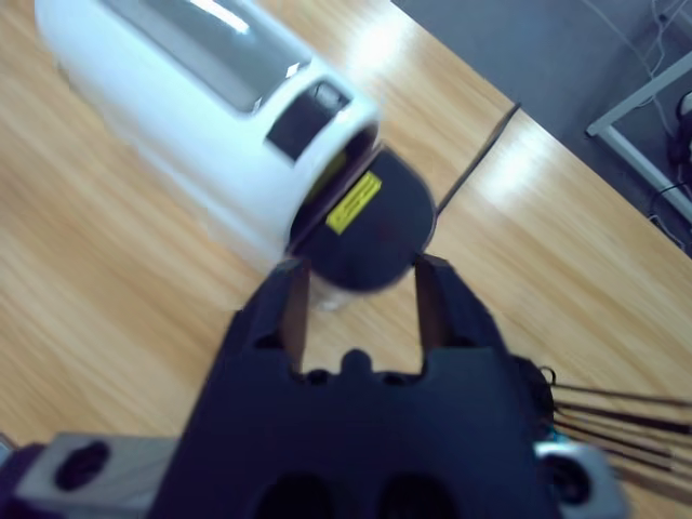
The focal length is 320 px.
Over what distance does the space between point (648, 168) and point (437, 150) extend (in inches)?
63.69

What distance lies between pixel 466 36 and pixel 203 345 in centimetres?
178.5

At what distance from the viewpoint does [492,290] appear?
0.40 metres

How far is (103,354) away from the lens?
1.026ft

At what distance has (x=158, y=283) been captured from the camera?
0.33 m

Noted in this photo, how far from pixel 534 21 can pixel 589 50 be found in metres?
0.33

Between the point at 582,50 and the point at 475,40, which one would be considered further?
the point at 582,50

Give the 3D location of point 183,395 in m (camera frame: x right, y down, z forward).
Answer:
(-0.171, 0.120, 0.319)

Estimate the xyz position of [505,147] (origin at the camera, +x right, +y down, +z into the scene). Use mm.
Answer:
(211, -179, 450)

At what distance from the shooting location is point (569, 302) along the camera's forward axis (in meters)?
0.42

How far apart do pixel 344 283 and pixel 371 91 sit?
1.116ft

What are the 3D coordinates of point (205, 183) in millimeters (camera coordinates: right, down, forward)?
(-89, -55, 192)

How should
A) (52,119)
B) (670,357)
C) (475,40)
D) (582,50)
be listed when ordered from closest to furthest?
(52,119) → (670,357) → (475,40) → (582,50)

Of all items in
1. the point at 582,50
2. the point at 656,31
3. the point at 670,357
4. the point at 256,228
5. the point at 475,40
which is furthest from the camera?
the point at 656,31

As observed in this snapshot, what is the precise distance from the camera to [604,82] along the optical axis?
1589 mm

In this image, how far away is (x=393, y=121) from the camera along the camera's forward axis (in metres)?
0.42

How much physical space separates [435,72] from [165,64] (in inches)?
15.92

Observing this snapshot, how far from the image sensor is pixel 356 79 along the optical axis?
42.7cm

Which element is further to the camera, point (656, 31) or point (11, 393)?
point (656, 31)

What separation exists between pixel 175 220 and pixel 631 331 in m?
0.59

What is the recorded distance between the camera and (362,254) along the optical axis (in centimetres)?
20.5

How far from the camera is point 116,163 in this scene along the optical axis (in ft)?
1.15
